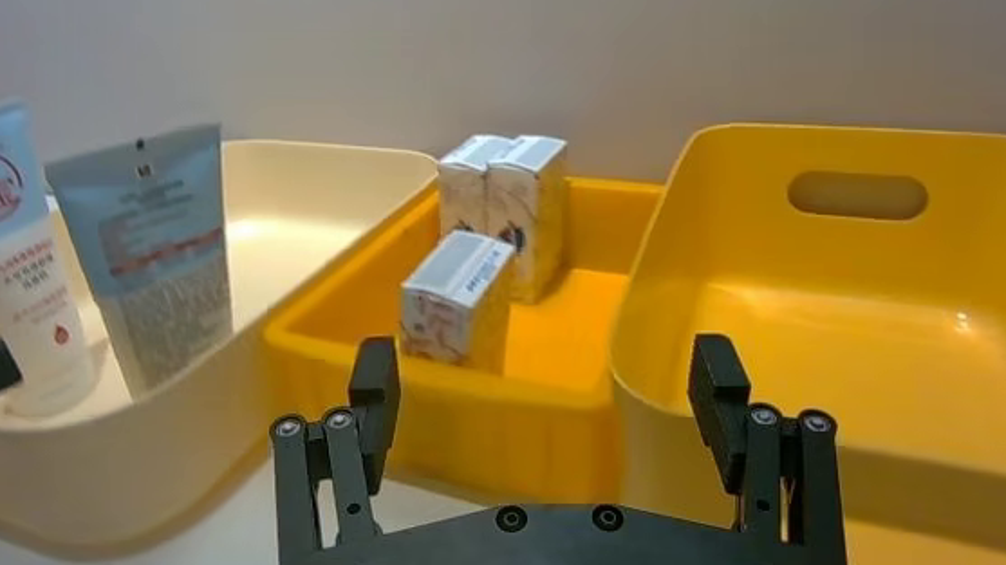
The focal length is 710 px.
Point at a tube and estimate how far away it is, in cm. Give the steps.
Position in the image: (143, 210)
Edge pixels: (130, 144), (208, 350)
Apparent span = sqrt((208 - 130)^2 + (350 - 144)^2) = 220 px
True span: about 10.4 cm
Depth = focal length * true span / apparent span = 710 * 10.4 / 220 = 33.6 cm
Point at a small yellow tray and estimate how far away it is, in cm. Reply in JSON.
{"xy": [528, 432], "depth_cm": 30.8}
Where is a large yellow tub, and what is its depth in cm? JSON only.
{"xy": [885, 273], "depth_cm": 45.3}
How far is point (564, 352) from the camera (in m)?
0.439
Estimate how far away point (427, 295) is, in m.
0.311
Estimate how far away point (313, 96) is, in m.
0.586
